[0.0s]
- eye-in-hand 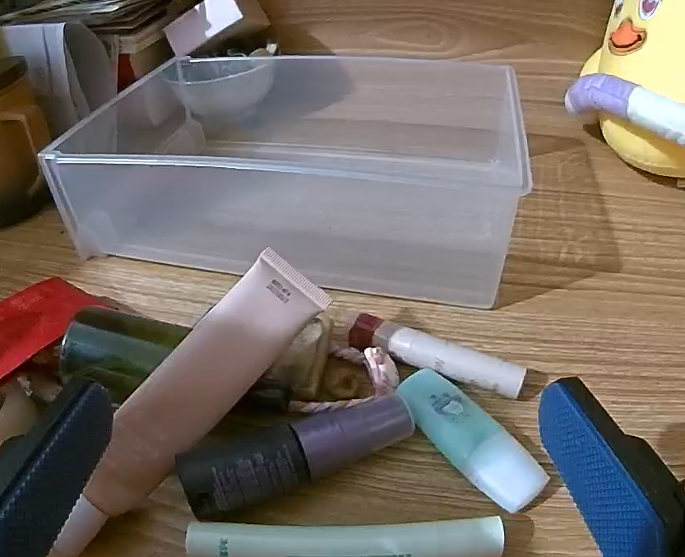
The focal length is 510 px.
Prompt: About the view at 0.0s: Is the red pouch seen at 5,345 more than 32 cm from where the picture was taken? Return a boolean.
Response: False

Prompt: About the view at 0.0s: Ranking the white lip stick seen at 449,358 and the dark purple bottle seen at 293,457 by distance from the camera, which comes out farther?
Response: The white lip stick.

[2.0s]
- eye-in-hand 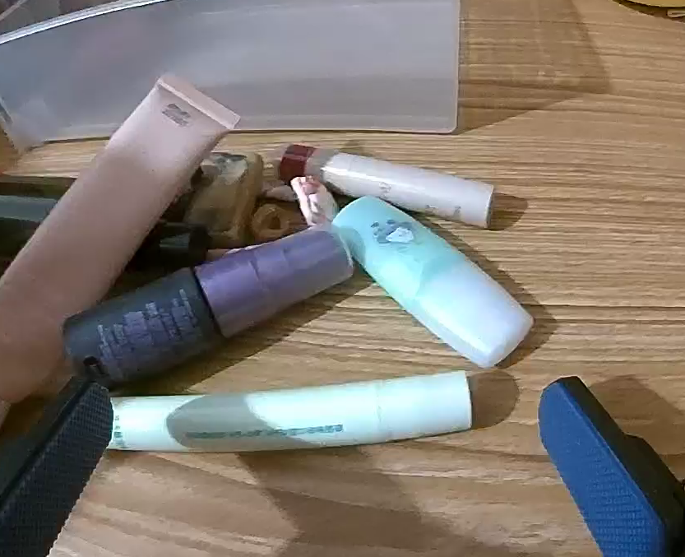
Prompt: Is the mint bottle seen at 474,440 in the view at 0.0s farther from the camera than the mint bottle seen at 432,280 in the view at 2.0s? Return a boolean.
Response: True

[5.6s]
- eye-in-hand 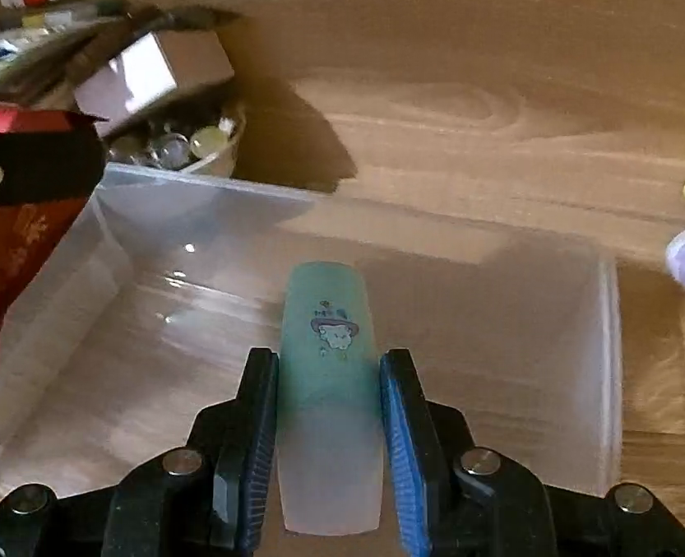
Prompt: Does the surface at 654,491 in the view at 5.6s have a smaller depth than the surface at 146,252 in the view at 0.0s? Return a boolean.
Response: True

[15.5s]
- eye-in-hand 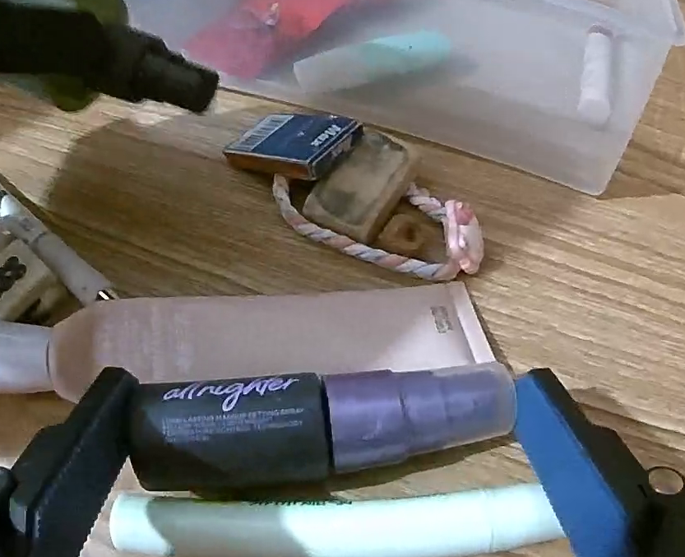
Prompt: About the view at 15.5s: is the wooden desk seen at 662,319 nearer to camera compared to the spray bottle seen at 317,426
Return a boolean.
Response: False

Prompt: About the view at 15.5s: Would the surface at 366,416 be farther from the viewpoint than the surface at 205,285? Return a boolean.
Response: False

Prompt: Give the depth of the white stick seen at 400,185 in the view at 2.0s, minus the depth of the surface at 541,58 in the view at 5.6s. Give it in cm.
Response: -7.7 cm.

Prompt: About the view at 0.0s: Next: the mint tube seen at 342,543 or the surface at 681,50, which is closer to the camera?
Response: The mint tube seen at 342,543.

